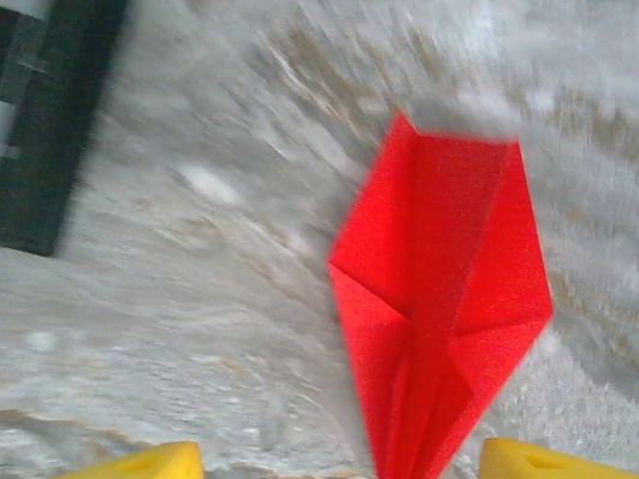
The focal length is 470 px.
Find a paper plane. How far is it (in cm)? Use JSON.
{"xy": [447, 289], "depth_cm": 21.8}
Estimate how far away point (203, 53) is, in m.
0.246
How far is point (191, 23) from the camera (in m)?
0.246
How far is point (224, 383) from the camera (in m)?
0.239
